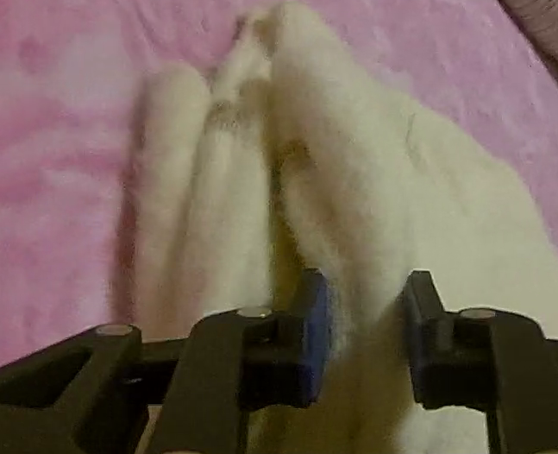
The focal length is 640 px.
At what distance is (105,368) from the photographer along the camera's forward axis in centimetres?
8.7

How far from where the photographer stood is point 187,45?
0.262m

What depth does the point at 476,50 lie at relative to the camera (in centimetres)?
61.5

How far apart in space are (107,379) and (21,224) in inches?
3.79

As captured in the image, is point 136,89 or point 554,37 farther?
point 554,37

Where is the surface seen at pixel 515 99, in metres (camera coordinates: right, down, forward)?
(0.253, -0.134, 0.651)

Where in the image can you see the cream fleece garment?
[384,183]

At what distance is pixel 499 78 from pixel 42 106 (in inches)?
21.85

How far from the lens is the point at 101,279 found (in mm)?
181

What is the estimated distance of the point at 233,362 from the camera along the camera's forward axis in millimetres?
92

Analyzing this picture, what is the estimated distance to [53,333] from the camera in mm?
162

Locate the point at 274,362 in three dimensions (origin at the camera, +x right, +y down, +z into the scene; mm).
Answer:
(-1, 21, 100)

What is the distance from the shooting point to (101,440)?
0.078 metres

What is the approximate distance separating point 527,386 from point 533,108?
694 millimetres

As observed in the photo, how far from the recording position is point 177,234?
19.2 centimetres

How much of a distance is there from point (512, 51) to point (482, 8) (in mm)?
70
